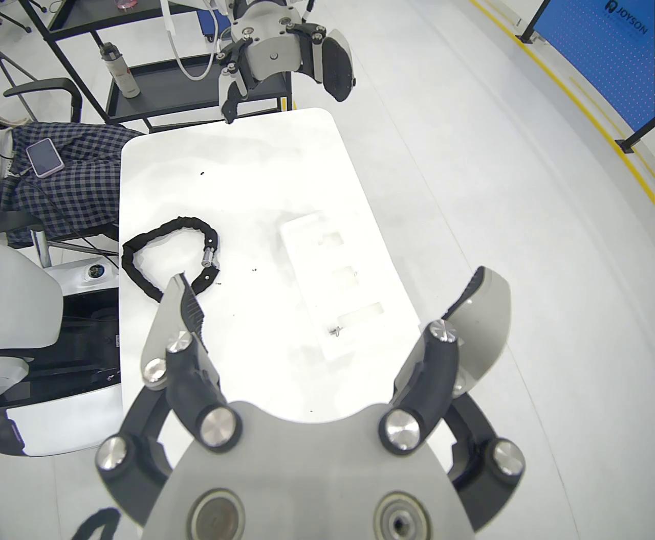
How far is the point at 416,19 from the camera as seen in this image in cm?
225.8

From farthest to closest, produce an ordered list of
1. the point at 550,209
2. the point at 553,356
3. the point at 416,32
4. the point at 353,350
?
the point at 416,32 → the point at 550,209 → the point at 553,356 → the point at 353,350

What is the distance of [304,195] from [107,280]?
0.70 metres

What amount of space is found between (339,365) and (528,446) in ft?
3.72

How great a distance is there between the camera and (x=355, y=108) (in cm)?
166.6

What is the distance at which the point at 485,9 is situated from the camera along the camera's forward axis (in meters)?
2.48

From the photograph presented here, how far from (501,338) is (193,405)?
0.10m

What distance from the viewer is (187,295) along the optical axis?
0.11m

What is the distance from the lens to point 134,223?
557mm

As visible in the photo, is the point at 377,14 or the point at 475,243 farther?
the point at 377,14

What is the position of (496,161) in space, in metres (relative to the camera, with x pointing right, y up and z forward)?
(1.180, 0.669, 1.562)

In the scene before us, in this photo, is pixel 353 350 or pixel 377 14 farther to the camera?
pixel 377 14

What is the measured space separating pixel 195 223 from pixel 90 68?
2.35 metres

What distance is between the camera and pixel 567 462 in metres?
0.92

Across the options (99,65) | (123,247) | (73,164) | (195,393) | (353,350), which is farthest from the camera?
(99,65)

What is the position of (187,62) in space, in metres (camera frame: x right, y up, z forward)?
(-0.612, 0.927, 1.077)

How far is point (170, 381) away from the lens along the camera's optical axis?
74 millimetres

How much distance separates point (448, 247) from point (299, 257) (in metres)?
1.07

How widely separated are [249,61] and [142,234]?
0.45 meters

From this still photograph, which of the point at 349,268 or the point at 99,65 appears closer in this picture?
the point at 349,268

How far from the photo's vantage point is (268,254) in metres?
0.55

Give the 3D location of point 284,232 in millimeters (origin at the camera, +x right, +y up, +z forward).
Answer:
(-78, 62, 536)

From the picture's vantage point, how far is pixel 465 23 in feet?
7.59
